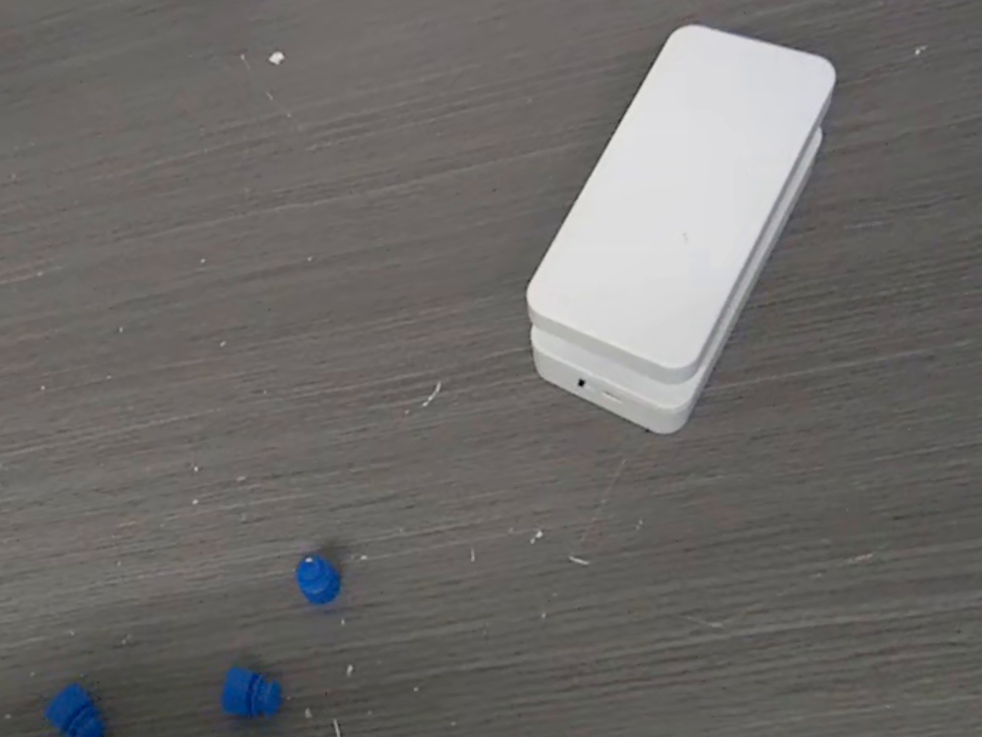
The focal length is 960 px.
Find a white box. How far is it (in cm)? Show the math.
Pixel: (665, 237)
Edge pixels: (585, 398), (761, 42)
Span in pixels = sqrt((761 - 585)^2 + (398 - 42)^2) = 397 px
True span: about 15.0 cm
Depth = focal length * true span / span in pixels = 960 * 15.0 / 397 = 36.3 cm
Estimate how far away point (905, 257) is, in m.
0.394
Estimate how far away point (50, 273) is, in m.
0.497
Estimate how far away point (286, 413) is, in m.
0.427
